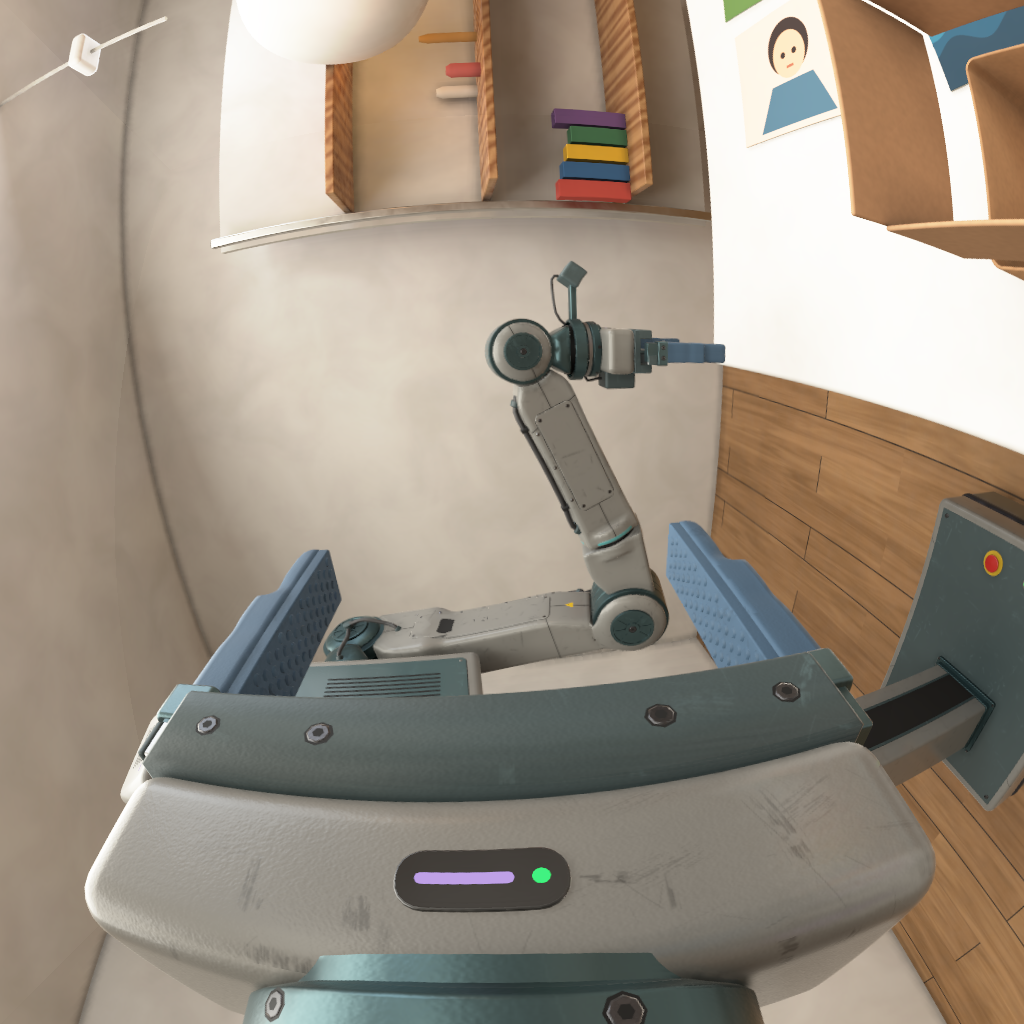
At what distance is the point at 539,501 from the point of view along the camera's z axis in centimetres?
221.3

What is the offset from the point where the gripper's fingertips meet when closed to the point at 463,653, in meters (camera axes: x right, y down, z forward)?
(-0.060, 0.169, 0.481)

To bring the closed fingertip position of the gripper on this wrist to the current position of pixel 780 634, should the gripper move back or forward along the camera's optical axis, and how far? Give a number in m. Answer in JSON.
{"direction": "back", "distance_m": 0.066}

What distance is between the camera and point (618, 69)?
1.12 meters

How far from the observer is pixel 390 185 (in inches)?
52.57

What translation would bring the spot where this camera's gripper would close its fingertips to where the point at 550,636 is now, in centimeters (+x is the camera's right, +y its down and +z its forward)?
(5.4, 14.6, 48.4)

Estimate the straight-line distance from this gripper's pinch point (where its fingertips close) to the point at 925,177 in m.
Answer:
0.30

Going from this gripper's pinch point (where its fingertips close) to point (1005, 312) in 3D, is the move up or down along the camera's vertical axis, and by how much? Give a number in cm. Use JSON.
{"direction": "up", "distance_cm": 18.2}

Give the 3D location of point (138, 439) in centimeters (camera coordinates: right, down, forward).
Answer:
(-166.7, -32.4, 181.6)

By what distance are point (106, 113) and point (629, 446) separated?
2830 mm

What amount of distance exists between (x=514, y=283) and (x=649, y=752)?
2034 millimetres

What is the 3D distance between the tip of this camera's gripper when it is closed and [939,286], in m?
0.49

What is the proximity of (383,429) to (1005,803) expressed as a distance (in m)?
2.44

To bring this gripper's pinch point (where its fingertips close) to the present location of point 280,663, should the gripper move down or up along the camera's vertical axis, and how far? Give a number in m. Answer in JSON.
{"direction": "down", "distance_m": 0.022}

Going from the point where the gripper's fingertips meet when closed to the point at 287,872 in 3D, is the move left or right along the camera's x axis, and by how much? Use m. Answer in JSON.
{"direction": "left", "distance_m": 0.022}

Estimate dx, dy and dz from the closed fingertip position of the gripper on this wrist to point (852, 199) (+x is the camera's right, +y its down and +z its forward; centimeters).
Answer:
(16.5, -16.4, 0.6)

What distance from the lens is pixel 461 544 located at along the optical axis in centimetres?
224.3

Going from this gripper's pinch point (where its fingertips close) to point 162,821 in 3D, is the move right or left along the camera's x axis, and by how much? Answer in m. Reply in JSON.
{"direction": "left", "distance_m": 0.043}

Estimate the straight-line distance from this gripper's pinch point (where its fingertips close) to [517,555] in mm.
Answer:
2140

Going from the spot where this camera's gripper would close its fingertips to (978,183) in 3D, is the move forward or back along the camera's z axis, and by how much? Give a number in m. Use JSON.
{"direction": "forward", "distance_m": 0.070}
